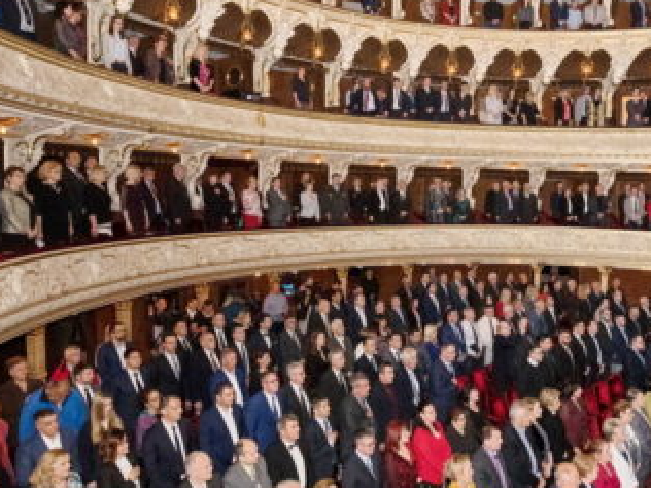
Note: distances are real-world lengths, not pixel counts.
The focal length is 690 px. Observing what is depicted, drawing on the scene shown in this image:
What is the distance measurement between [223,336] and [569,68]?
54.2 feet

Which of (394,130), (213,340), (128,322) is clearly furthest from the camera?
(394,130)

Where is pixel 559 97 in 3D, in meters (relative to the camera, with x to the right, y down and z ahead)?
(7.41, -4.65, 21.10)

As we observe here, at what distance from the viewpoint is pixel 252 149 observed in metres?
16.9

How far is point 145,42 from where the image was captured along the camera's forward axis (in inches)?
682

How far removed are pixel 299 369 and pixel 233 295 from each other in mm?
6878

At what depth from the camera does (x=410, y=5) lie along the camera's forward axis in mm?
22631

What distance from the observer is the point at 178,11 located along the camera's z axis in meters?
15.4

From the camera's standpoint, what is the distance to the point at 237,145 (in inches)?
641

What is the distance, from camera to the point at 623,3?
2118cm

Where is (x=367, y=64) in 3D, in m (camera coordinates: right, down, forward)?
(1.39, -5.68, 21.93)

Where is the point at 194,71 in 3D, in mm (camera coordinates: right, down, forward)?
(-2764, -3758, 15577)

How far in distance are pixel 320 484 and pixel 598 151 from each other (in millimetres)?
17472

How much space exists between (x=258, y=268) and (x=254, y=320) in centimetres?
177

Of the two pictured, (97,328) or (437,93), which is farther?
(437,93)

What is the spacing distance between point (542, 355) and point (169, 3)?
10.6 meters

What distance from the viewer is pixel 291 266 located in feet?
54.6

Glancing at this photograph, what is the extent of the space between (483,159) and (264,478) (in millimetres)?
16423

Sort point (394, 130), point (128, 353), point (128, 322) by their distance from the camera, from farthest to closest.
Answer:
point (394, 130) > point (128, 322) > point (128, 353)

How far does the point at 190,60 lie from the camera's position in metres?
16.0

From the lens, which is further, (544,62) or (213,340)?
(544,62)

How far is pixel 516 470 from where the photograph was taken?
693 centimetres

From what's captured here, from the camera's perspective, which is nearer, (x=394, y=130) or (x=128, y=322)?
(x=128, y=322)
